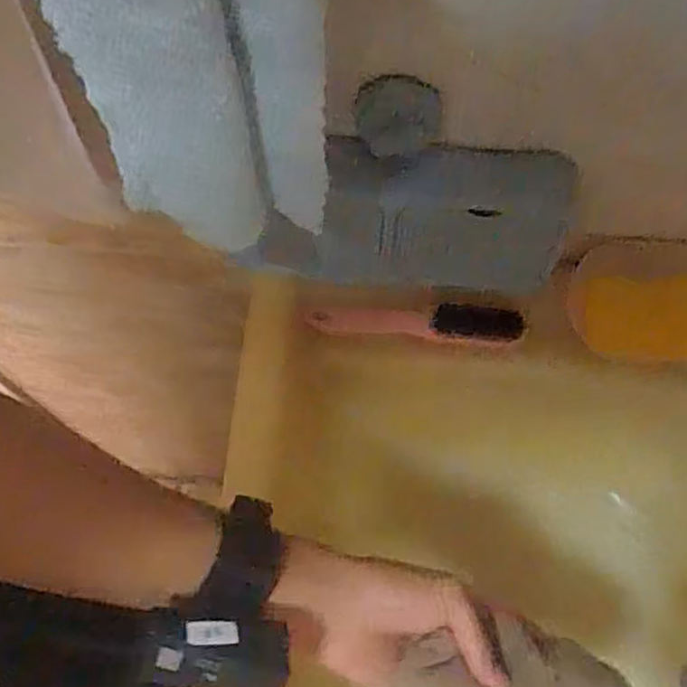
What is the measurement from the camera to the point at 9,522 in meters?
0.353

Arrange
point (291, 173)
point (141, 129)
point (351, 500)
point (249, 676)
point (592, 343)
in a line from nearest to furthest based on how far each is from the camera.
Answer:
1. point (249, 676)
2. point (141, 129)
3. point (291, 173)
4. point (592, 343)
5. point (351, 500)

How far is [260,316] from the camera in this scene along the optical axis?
572 millimetres

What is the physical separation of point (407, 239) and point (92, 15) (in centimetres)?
26.1

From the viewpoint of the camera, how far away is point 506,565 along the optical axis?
650 millimetres

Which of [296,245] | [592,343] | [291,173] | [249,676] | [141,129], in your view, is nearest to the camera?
[249,676]

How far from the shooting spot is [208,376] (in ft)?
2.911

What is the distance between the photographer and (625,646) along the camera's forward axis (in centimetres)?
62.2

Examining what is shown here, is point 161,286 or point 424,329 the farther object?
point 161,286

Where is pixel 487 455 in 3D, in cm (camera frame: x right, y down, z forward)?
(13.2, 10.2, 63.9)

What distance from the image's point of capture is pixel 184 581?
14.51 inches

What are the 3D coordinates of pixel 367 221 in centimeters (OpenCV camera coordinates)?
(1.7, -8.6, 50.6)

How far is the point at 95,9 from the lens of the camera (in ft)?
1.019

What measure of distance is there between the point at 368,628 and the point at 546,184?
0.997 ft

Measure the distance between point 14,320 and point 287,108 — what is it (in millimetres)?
551

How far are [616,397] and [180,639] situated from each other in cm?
42.1

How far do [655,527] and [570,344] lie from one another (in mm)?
186

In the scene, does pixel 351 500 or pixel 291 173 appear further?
pixel 351 500

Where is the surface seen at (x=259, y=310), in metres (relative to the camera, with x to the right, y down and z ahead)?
(-0.066, -0.026, 0.569)

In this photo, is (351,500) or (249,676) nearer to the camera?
(249,676)

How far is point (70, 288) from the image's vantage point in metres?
0.735

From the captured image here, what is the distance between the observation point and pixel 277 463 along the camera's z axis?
0.628 m

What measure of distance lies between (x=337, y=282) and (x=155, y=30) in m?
0.271
